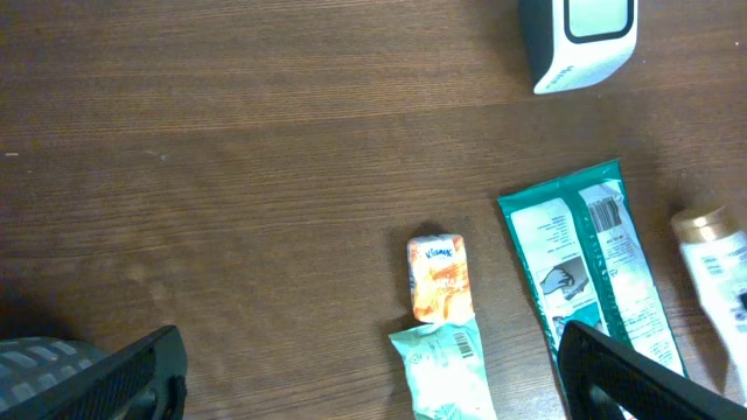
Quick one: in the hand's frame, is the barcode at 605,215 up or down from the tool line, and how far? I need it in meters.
Down 0.102 meters

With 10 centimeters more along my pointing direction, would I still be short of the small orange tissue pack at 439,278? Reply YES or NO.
YES

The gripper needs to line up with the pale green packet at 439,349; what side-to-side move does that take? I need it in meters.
Right 0.058 meters

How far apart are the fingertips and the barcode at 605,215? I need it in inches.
14.9 inches

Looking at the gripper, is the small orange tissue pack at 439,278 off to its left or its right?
Right

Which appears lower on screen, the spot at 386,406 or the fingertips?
The spot at 386,406

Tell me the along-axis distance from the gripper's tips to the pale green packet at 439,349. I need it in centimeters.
17.6 centimeters

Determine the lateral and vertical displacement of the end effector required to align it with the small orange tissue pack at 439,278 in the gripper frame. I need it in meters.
Right 0.059 meters and down 0.135 meters

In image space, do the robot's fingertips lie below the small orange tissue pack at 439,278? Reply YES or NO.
YES

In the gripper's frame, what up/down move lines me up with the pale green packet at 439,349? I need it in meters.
Down 0.185 meters

